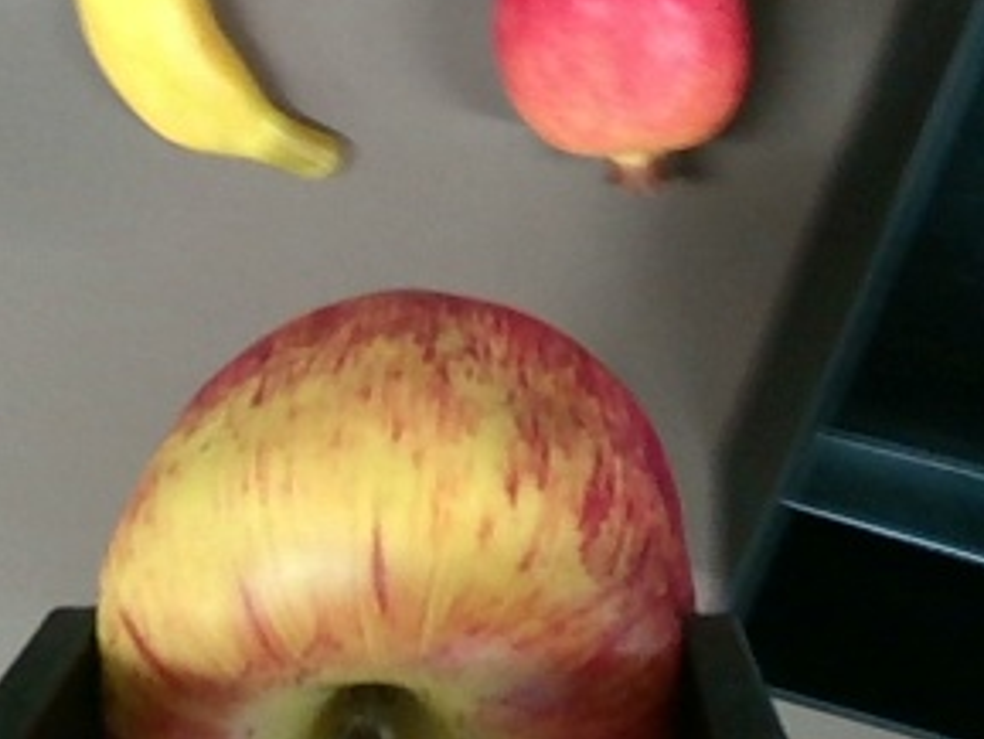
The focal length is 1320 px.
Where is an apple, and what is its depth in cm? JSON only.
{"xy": [400, 597], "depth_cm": 12.7}
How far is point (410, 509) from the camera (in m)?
0.129
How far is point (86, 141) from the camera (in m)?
0.458
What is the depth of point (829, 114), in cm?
43.2
